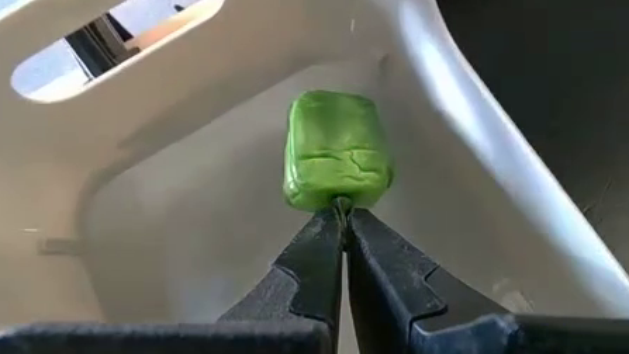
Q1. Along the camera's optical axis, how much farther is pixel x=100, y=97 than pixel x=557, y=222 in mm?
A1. 22 mm.

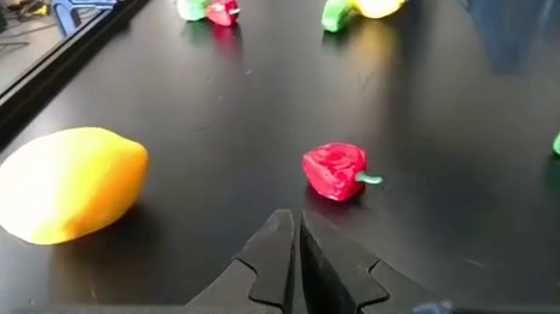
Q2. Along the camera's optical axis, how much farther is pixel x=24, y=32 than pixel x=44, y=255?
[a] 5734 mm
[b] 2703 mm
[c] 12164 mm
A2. b

